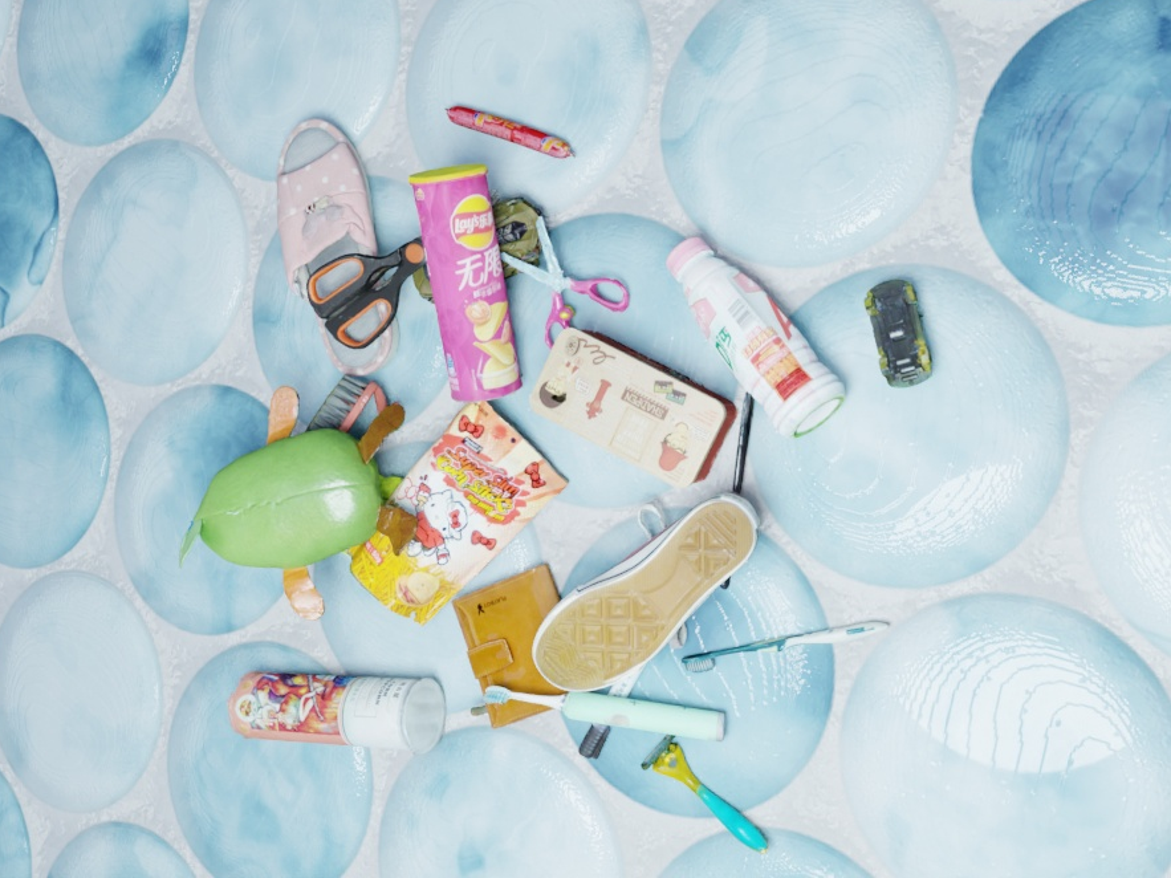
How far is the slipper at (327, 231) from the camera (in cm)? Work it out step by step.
Edges: (308, 119), (358, 376)
True size across the view ≈ 26.6 cm
Apparent size = √((358 − 308)² + (376 − 119)²) = 262 px
Focal length ≈ 1220 px
Distance = focal length × true size / apparent size = 1220 × 26.6 / 262 = 123.9 cm
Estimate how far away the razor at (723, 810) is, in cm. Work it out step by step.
Edges: (655, 752), (768, 844)
True size across the view ≈ 12.8 cm
Apparent size = √((768 − 655)² + (844 − 752)²) = 146 px
Distance = focal length × true size / apparent size = 1220 × 12.8 / 146 = 107.0 cm
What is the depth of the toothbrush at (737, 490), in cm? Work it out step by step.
Edges: (749, 394), (728, 586)
True size across the view ≈ 17.1 cm
Apparent size = √((749 − 728)² + (586 − 394)²) = 193 px
Distance = focal length × true size / apparent size = 1220 × 17.1 / 193 = 108.1 cm
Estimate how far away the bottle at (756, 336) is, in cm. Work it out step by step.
Edges: (678, 244), (823, 423)
True size across the view ≈ 19.9 cm
Apparent size = √((823 − 678)² + (423 − 244)²) = 230 px
Distance = focal length × true size / apparent size = 1220 × 19.9 / 230 = 105.6 cm
